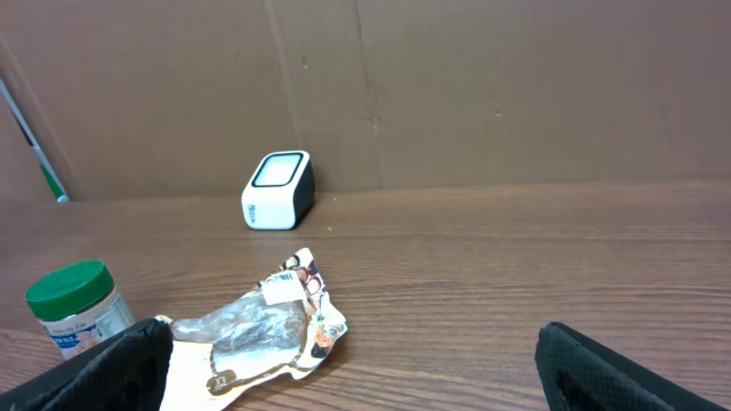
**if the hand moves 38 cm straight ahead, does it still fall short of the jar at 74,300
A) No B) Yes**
A

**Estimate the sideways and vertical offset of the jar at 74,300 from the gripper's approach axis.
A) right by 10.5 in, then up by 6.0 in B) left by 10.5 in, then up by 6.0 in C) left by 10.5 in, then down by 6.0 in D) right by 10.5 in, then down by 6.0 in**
C

